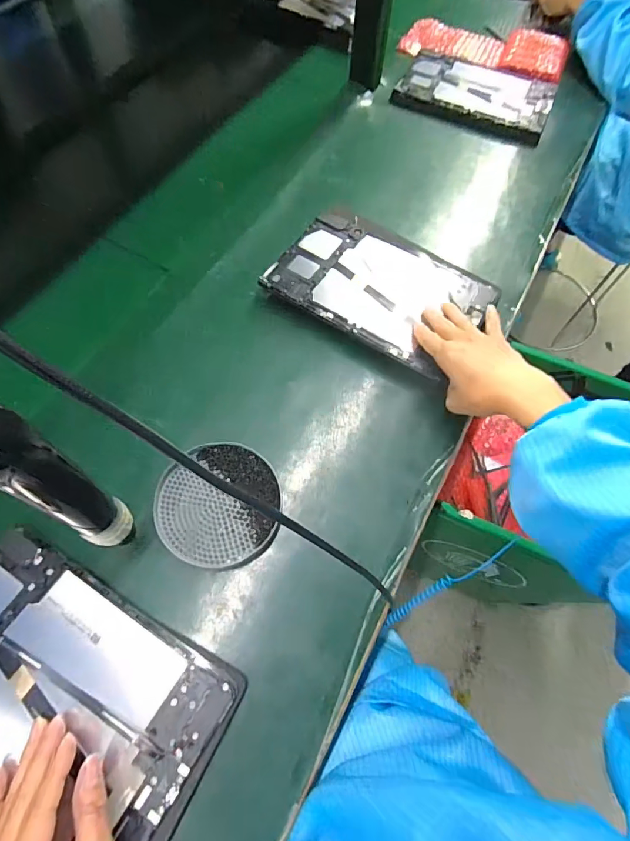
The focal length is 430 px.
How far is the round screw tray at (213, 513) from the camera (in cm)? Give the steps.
Endpoints: (217, 442), (217, 571)
Physical size ≈ 12.1 cm
Size in pixels = 571 − 442 = 129 px
Distance = focal length × physical size ÷ size in pixels = 430 × 12.1 ÷ 129 = 40.3 cm
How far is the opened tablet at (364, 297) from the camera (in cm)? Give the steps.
Endpoints: (302, 233), (479, 327)
Physical size ≈ 23.5 cm
Size in pixels = √((479 − 302)² + (327 − 233)²) = 200 px
Distance = focal length × physical size ÷ size in pixels = 430 × 23.5 ÷ 200 = 50.5 cm
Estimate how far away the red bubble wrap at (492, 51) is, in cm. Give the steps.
Endpoints: (406, 33), (566, 63)
Physical size ≈ 28.0 cm
Size in pixels = √((566 − 406)² + (63 − 33)²) = 163 px
Distance = focal length × physical size ÷ size in pixels = 430 × 28.0 ÷ 163 = 73.9 cm
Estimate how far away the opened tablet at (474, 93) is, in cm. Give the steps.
Endpoints: (400, 77), (548, 118)
Physical size ≈ 24.7 cm
Size in pixels = √((548 − 400)² + (118 − 77)²) = 154 px
Distance = focal length × physical size ÷ size in pixels = 430 × 24.7 ÷ 154 = 69.0 cm
